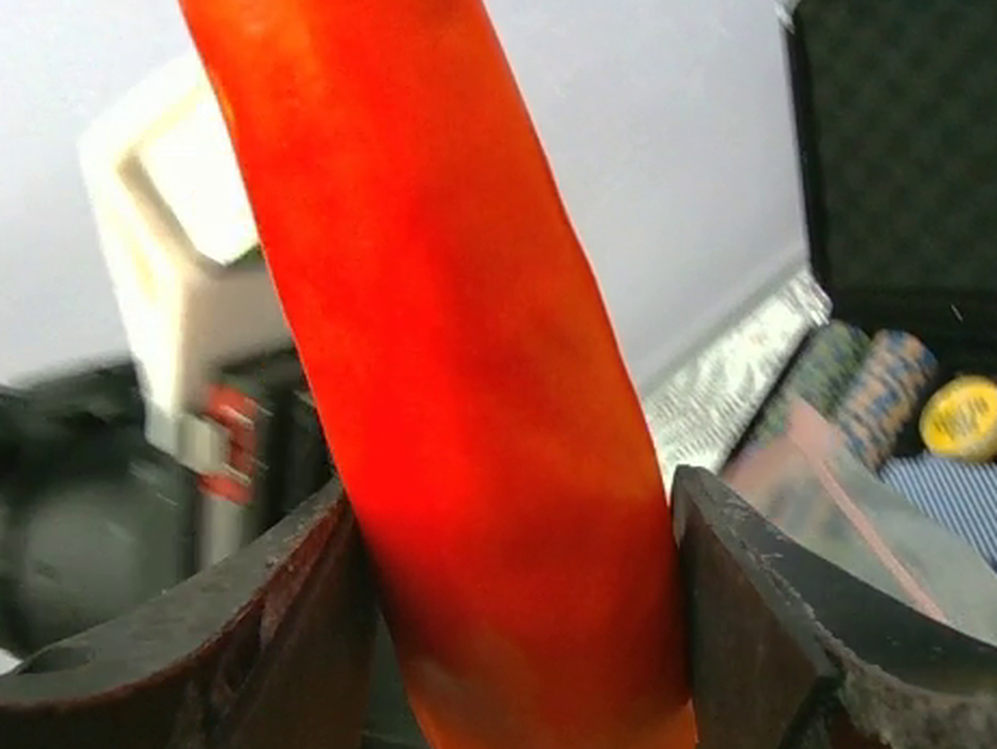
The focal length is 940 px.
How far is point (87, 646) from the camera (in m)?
0.08
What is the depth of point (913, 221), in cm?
58.2
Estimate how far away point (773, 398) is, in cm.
59.5
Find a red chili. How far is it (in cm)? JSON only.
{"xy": [475, 404], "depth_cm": 11.0}
